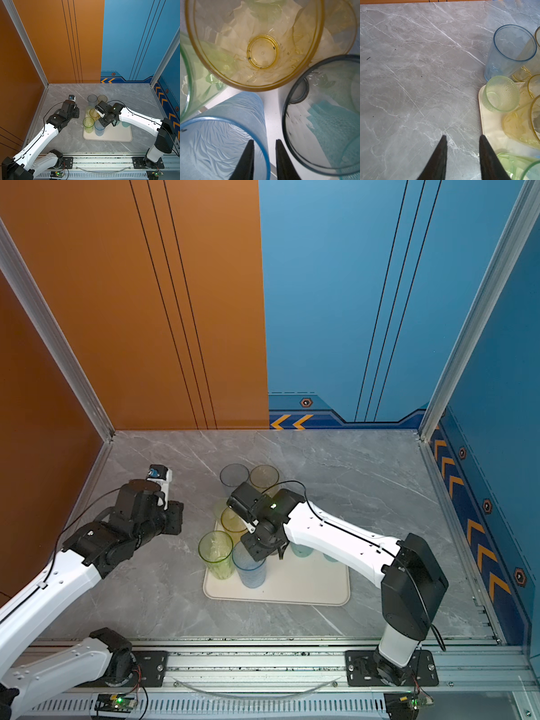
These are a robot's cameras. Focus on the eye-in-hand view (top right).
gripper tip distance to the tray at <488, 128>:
20.9 cm
